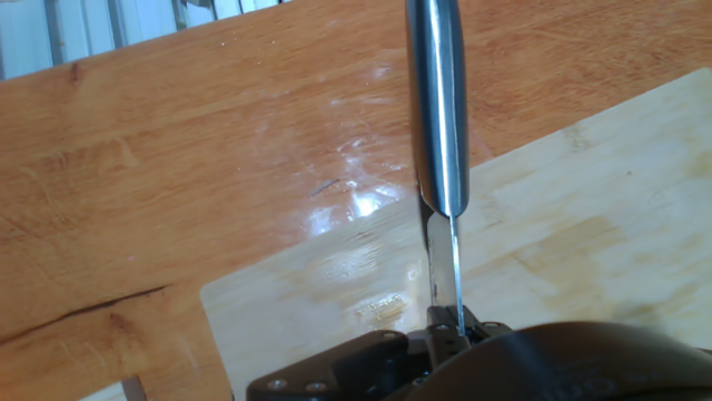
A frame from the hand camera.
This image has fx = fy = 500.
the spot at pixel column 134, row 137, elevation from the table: 0 cm.
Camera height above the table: 31 cm.
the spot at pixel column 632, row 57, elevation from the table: 0 cm.
